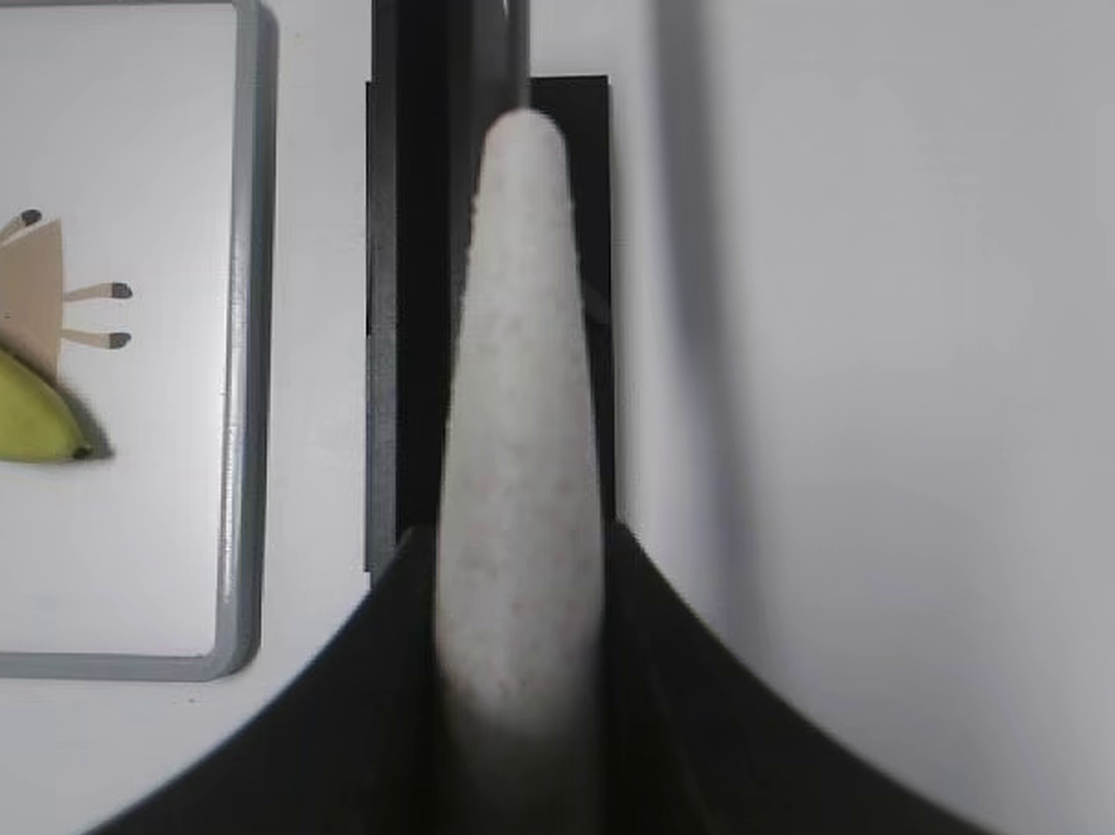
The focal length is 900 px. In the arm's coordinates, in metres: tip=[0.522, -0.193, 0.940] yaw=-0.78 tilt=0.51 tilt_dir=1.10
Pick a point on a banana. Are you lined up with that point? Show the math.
Banana: pixel (0, 412)
Where the gripper would land: (521, 597)
Gap right in the picture: about -0.168 m
Gap up in the picture: about 0.033 m
Picture right, in the arm's axes = (cos(yaw), sin(yaw)) = (cos(-0.78), sin(-0.78)) = (0.711, -0.703)
Picture up, in the arm's axes = (-sin(yaw), cos(yaw)) = (0.703, 0.711)
Move = gap right * picture right + gap up * picture up = -0.168 * (0.711, -0.703) + 0.033 * (0.703, 0.711) = (-0.096, 0.142) m
Goal = tip + move = (0.522, -0.193) + (-0.096, 0.142) = (0.426, -0.051) m
Length of the move = sqrt((-0.096)^2 + 0.142^2) = 0.171 m
Lined up (within 0.02 m)? 0.171 >= 0.02, so no
